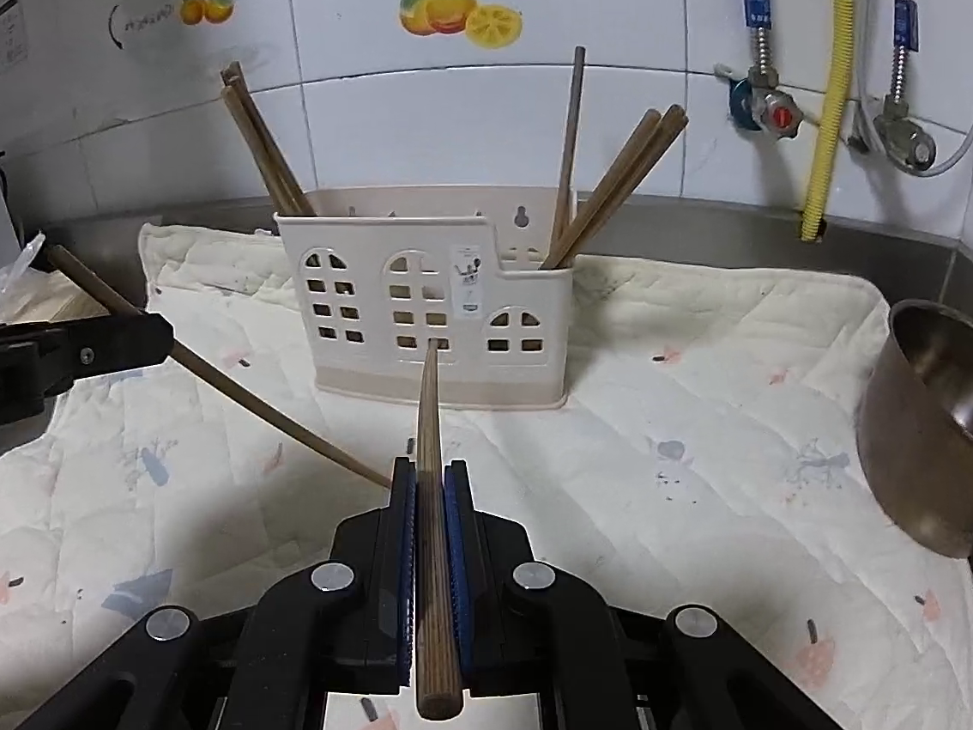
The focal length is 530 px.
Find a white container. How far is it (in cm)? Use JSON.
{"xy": [402, 268], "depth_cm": 32.3}
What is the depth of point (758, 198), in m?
0.371
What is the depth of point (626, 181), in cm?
24.5
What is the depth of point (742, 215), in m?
0.366
